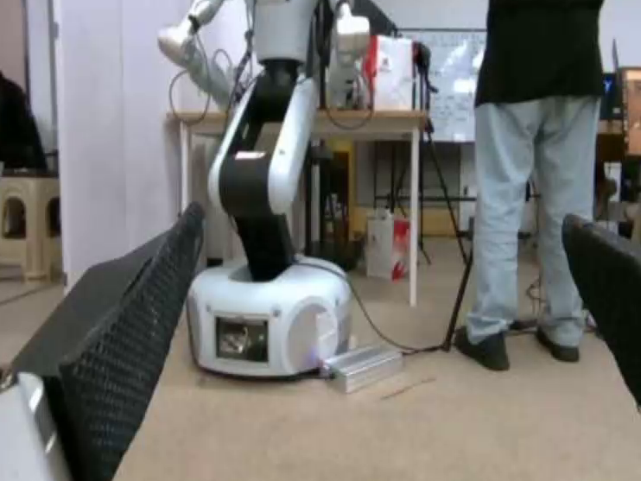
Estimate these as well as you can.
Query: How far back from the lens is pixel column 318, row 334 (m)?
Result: 1.22
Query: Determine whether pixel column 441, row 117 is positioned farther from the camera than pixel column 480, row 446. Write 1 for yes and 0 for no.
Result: 1
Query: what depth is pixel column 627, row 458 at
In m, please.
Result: 0.84
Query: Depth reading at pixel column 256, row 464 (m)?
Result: 0.90
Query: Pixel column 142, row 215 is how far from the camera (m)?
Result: 1.92
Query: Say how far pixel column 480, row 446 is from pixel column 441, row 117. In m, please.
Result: 3.24
